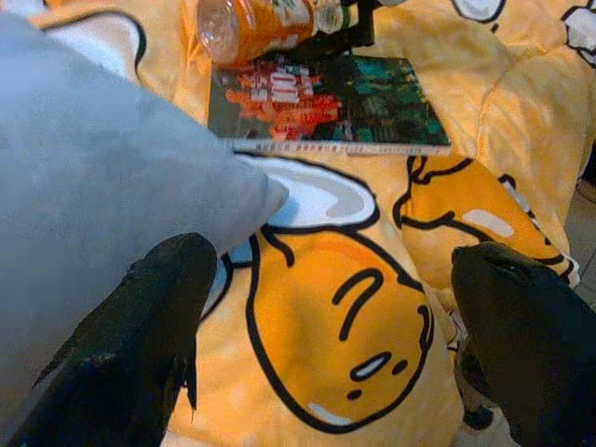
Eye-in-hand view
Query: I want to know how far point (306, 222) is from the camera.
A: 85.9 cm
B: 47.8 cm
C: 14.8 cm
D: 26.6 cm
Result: D
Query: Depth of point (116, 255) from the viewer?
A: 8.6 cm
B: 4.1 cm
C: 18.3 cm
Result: C
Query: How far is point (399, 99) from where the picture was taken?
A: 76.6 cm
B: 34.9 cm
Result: B
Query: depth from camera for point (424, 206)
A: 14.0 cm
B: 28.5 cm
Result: B
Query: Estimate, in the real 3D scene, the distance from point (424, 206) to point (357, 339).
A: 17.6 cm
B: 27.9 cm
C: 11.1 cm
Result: C
